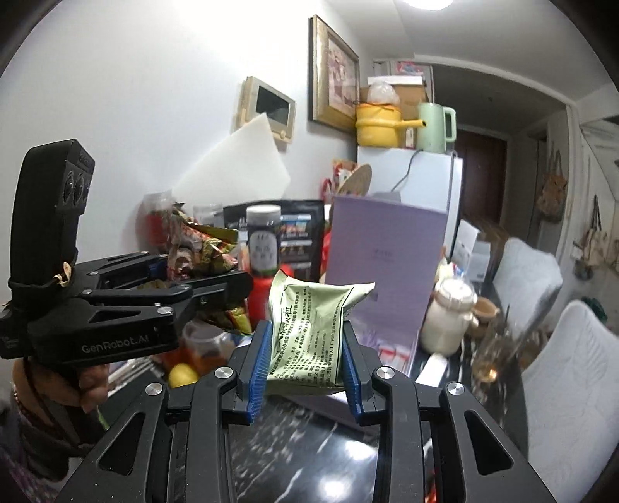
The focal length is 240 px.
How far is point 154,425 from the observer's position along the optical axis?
46 millimetres

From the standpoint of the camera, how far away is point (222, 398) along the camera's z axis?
0.067 m

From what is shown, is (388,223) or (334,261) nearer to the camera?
(388,223)

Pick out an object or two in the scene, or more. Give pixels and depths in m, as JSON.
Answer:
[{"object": "cream jar", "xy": [448, 314], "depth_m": 0.374}, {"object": "purple box", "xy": [386, 267], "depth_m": 0.431}, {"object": "dark marbled tabletop", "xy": [309, 445], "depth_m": 0.262}, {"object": "pale green packet", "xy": [309, 328], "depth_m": 0.126}]

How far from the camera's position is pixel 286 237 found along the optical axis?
1.602ft

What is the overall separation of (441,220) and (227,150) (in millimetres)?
473

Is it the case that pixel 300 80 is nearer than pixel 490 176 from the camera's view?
Yes

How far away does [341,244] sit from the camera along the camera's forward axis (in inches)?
18.42

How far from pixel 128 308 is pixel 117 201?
37.8 centimetres

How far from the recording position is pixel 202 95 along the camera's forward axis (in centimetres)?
39.3

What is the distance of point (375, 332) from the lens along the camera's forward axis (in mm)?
466

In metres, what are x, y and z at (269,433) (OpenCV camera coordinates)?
(-0.050, 0.244, 0.278)

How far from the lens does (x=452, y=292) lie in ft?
1.215

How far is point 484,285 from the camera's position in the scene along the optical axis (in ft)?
2.282

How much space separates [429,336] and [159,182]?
0.611m

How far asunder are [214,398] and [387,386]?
56mm

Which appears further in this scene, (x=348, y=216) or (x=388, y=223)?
(x=348, y=216)

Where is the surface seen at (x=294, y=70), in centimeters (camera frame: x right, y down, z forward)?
(-3.5, -65.7, 60.9)
